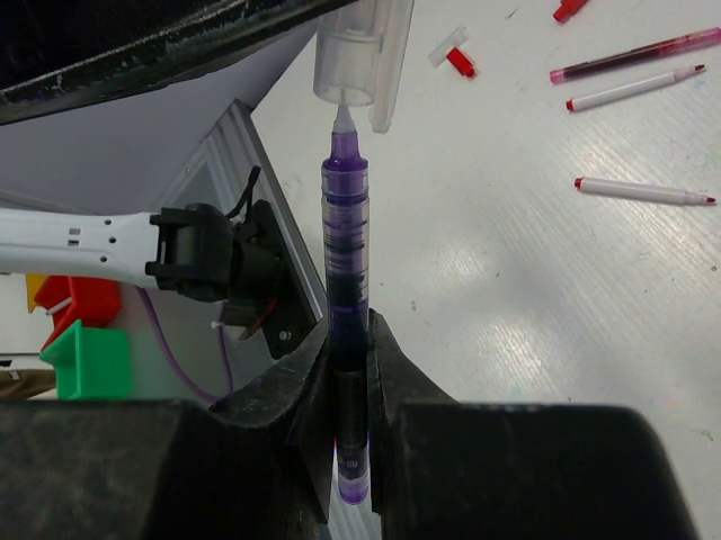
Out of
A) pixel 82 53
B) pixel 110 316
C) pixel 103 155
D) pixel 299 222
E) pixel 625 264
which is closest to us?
pixel 82 53

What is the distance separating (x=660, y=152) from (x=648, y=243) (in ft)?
0.22

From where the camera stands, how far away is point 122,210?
731mm

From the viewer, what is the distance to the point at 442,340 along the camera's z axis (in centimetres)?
38.8

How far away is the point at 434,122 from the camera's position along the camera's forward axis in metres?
0.43

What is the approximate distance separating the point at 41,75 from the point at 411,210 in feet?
1.19

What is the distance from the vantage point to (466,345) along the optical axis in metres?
0.37

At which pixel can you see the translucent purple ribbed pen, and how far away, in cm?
[344,259], 9.5 cm

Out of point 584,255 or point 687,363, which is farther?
point 584,255

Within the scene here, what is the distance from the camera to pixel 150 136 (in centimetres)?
64.7

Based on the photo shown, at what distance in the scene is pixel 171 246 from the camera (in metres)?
0.41

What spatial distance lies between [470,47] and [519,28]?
4.8 cm

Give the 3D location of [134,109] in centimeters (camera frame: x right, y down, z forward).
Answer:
(-32.4, -21.8, 60.7)

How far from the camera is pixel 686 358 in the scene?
280 millimetres

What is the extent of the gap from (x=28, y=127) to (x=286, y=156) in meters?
0.34

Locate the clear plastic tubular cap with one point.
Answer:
(352,51)

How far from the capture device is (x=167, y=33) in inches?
2.76

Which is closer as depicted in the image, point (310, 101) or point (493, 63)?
point (493, 63)

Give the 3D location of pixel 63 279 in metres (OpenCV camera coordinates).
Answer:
(-0.537, 0.021, 0.772)
